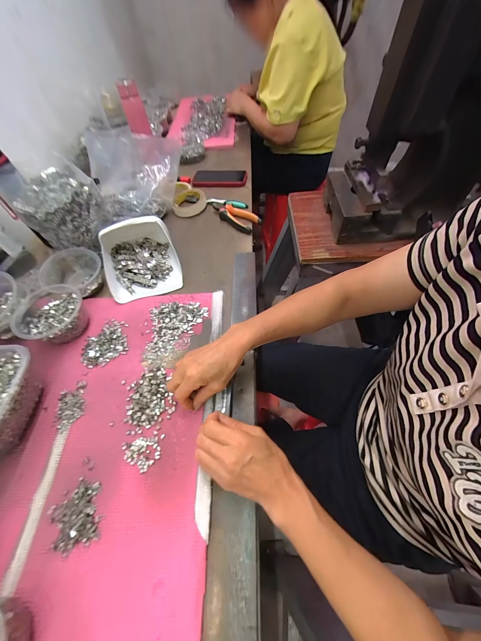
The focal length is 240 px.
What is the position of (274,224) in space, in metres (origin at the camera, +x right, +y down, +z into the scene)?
(0.205, -0.570, 1.434)

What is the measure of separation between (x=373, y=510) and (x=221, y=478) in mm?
312

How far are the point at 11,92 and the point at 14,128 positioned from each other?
0.086m

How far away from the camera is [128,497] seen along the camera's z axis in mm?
319

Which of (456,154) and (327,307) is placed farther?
(456,154)

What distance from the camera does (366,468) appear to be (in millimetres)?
390

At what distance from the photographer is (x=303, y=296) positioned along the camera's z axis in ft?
1.289

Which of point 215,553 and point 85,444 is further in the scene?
point 85,444

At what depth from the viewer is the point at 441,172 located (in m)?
0.503

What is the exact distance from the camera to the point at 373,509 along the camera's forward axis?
1.346 feet

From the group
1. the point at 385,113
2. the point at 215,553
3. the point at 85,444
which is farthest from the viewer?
the point at 385,113

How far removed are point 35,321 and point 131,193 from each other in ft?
1.220

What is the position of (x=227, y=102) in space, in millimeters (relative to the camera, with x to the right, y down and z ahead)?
(-59, -1003, 1107)

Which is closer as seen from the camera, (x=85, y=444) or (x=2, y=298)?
(x=85, y=444)

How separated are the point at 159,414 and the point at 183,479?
3.83 inches

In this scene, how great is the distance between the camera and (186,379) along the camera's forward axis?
325mm

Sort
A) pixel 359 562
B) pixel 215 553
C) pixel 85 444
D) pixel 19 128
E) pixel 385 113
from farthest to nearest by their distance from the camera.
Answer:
pixel 19 128 → pixel 385 113 → pixel 85 444 → pixel 215 553 → pixel 359 562

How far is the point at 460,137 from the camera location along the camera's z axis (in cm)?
45.3

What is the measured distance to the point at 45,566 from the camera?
28.6cm

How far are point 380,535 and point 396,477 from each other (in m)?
0.128

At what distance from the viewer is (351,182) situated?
2.068 feet

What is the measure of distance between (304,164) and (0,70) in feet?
3.472

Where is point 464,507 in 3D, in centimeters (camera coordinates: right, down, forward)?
(19.1, 16.0, 20.5)
